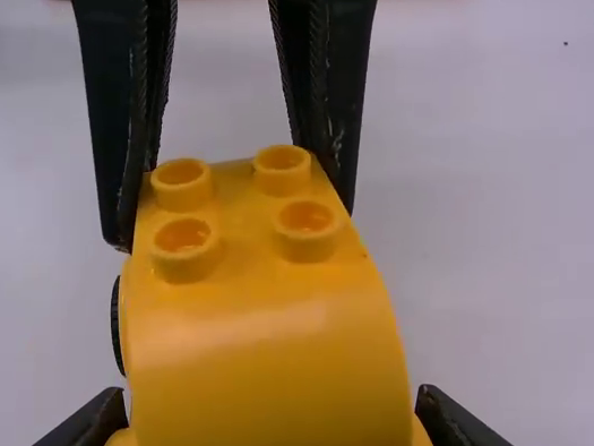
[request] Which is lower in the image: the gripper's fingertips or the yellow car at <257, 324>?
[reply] the gripper's fingertips
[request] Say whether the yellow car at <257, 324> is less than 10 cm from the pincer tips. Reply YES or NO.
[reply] YES
